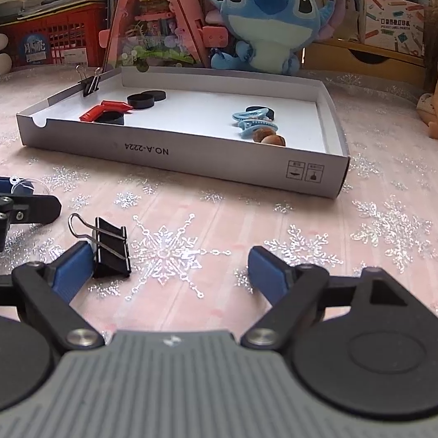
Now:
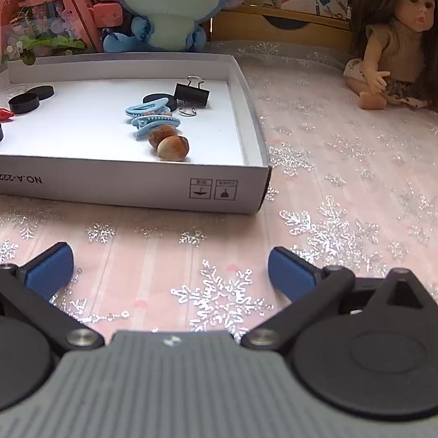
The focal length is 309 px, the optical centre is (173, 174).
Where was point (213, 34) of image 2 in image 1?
[305, 64]
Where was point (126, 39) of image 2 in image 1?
[231, 58]
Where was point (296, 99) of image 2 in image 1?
[373, 124]
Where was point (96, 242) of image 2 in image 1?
[207, 201]
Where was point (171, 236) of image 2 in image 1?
[267, 205]
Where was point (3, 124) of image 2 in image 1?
[124, 114]
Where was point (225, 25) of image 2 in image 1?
[316, 55]
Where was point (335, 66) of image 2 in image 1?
[410, 99]
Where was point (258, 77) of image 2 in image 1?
[343, 103]
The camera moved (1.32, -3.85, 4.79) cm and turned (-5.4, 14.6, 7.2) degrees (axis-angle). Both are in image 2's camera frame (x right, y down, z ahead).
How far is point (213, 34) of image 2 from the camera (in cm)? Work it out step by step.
Match in image 1: (305, 64)
Lens distortion: too large to triangulate
Depth ≈ 43.9 cm
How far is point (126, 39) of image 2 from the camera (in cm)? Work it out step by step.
Match in image 1: (231, 58)
Lens distortion: too large to triangulate
Depth ≈ 35.0 cm
